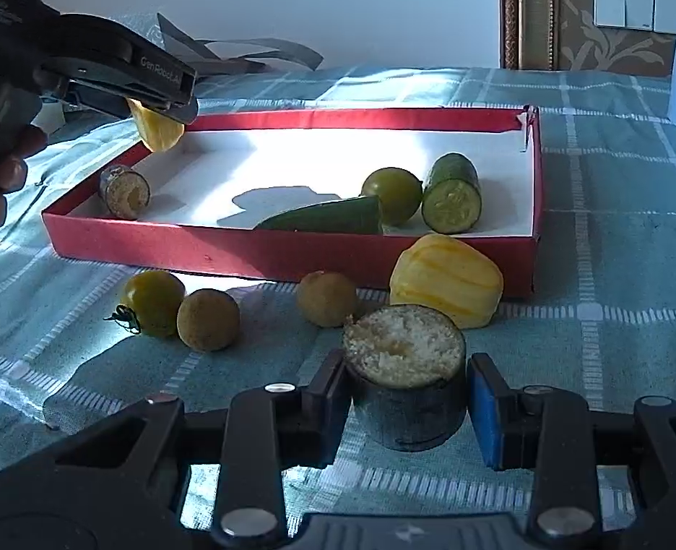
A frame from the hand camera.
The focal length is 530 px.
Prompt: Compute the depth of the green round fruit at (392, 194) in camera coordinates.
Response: 30.9 cm.

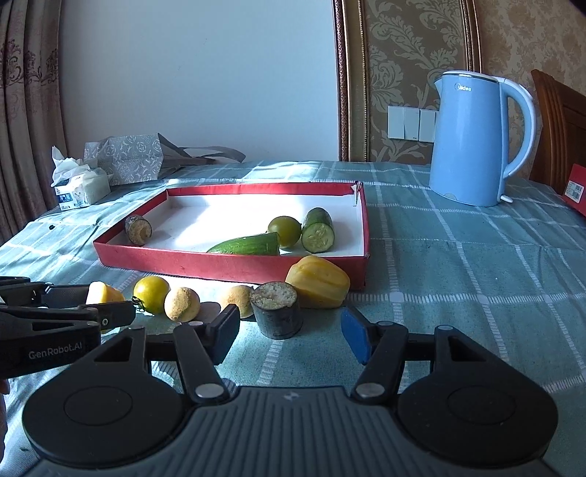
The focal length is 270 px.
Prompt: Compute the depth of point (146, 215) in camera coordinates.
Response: 37.7 cm.

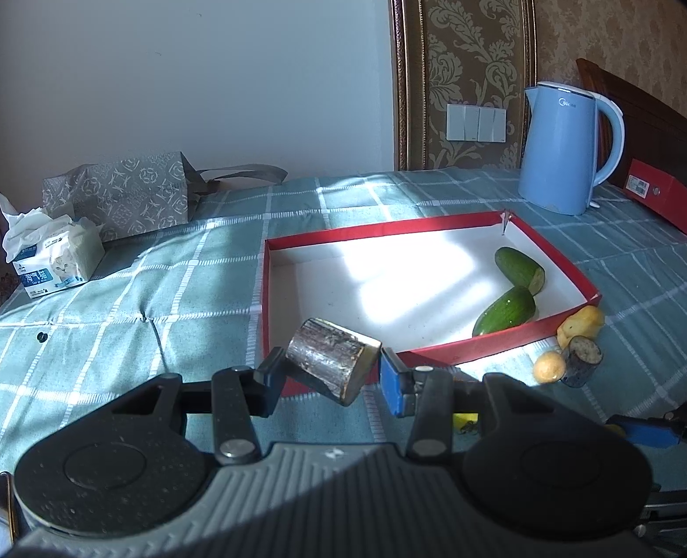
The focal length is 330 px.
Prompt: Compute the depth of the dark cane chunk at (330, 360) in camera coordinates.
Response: 13.1 cm.

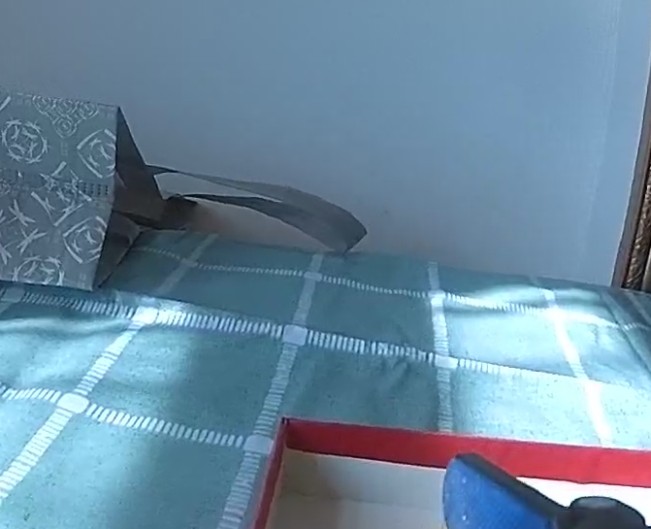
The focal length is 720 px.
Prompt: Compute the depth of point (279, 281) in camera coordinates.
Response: 49.7 cm.

